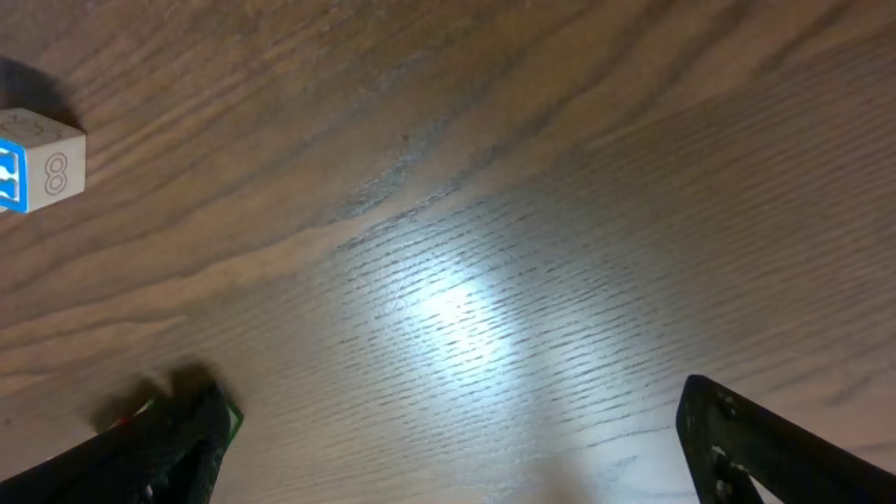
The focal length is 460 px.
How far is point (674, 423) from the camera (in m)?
0.246
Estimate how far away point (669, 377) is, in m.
0.233
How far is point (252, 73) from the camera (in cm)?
18.3
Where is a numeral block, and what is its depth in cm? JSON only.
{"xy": [42, 144], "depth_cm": 18.0}
